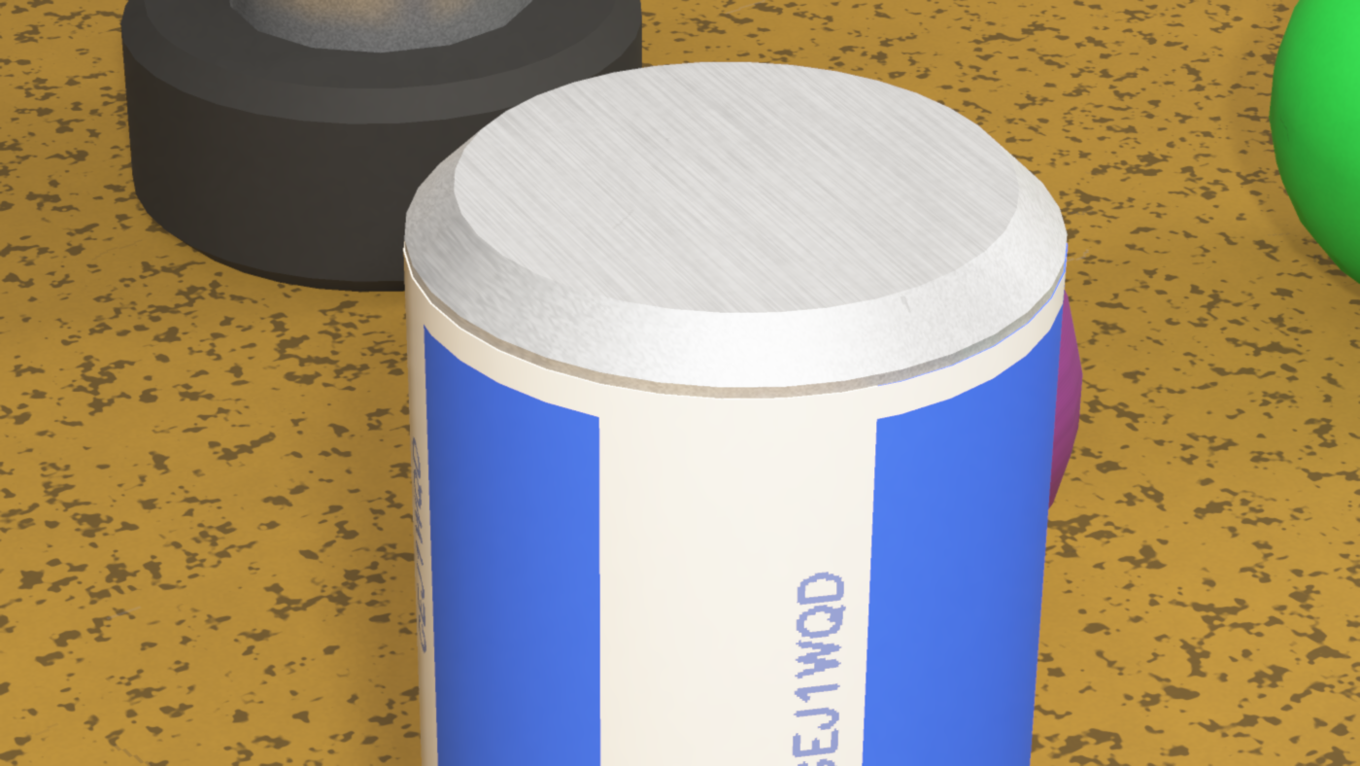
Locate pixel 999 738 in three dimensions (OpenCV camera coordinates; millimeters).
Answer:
(26, 29, 283)

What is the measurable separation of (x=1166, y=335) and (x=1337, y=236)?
31mm

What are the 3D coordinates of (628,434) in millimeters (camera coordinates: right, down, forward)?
(-4, 4, 257)

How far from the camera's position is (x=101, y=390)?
51.3 cm

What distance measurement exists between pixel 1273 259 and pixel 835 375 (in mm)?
311

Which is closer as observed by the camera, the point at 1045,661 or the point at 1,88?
the point at 1045,661

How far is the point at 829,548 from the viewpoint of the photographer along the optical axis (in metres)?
0.26

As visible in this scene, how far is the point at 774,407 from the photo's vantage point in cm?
25.4

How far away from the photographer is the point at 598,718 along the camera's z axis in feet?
0.89

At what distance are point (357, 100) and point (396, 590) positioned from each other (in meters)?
0.09

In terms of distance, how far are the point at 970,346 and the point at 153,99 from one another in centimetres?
30.2

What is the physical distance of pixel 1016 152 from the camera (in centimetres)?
58.7

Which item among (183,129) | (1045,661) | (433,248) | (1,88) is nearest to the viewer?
(433,248)

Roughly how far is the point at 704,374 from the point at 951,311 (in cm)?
2.0

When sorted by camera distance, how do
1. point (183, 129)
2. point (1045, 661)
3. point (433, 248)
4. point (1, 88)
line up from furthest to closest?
point (1, 88) > point (183, 129) > point (1045, 661) > point (433, 248)

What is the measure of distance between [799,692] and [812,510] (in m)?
0.02

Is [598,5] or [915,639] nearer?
[915,639]

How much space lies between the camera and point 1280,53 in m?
0.53

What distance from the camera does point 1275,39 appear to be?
62.9cm

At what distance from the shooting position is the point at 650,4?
64.0cm

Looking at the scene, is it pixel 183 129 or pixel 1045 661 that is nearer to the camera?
pixel 1045 661

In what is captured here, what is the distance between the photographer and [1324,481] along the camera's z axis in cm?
49.4

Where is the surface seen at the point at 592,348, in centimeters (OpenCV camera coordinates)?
(-0.7, -0.3, 25.6)
